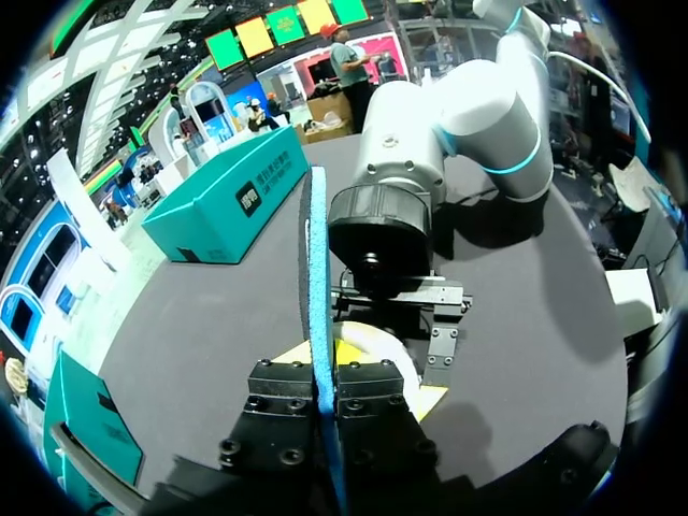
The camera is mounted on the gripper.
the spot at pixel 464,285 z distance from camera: 23.3 centimetres
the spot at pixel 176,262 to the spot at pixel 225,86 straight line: 664.0 centimetres
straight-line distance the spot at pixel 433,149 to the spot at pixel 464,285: 15.4 centimetres
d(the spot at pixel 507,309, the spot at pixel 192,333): 43.9 centimetres
